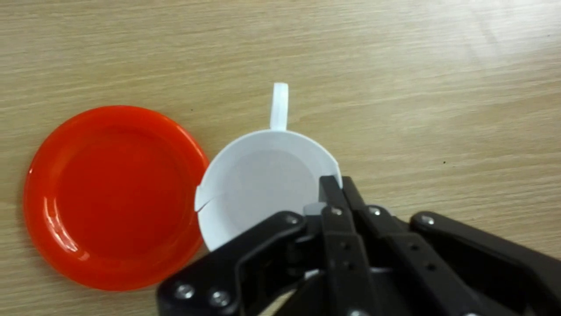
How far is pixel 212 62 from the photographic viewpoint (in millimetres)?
259

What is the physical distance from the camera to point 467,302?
0.073 meters

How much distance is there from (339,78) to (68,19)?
21.9cm

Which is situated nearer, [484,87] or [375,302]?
[375,302]

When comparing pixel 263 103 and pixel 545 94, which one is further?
pixel 545 94

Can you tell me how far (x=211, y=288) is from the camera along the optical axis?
0.284 ft

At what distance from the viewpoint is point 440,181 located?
0.274m

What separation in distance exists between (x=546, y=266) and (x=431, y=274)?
0.131 feet

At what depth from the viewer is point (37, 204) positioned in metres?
0.233

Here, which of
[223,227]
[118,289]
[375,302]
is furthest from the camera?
[118,289]

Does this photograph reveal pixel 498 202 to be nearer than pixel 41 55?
No

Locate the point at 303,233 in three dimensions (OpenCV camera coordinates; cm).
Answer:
(0.8, 2.8, 11.9)

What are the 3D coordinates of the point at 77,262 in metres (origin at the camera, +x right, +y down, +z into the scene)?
(-0.149, 0.075, 0.236)

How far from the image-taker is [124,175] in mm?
244

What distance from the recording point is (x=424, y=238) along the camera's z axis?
4.47 inches

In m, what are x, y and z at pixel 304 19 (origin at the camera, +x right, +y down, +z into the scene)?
(0.020, -0.115, 0.267)

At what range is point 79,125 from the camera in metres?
0.239

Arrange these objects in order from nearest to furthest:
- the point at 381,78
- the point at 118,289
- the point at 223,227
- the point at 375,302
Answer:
1. the point at 375,302
2. the point at 223,227
3. the point at 118,289
4. the point at 381,78

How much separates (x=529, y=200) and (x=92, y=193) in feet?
1.186

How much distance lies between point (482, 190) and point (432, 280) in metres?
0.238

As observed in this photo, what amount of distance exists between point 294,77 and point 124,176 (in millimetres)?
154

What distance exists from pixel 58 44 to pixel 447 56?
0.316 metres

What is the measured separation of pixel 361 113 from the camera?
26.9 cm
